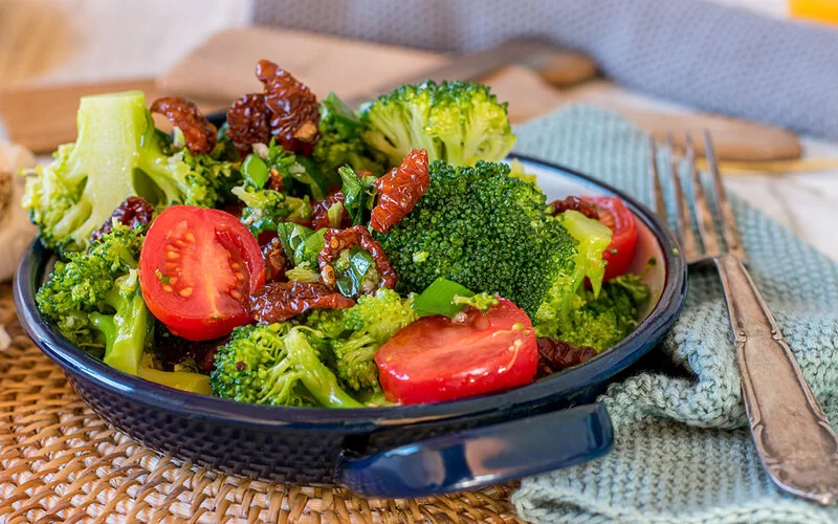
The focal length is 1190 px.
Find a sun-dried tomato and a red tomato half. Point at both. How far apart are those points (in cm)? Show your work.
Sun-dried tomato: at (293, 301), depth: about 31.4 cm
Red tomato half: at (459, 355), depth: about 30.3 cm
Offset in the image plane: about 4.5 cm
Depth offset = 31.4 - 30.3 = 1.1 cm
Distance = sqrt(offset in the image plane^2 + depth offset^2) = sqrt(4.5^2 + 1.1^2) = 4.6 cm
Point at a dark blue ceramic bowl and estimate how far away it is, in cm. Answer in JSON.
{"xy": [381, 431], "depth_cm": 28.7}
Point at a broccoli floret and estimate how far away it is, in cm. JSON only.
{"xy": [115, 171], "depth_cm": 37.0}
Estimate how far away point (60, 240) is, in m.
0.37
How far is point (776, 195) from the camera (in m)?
0.51
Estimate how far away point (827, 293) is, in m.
0.39
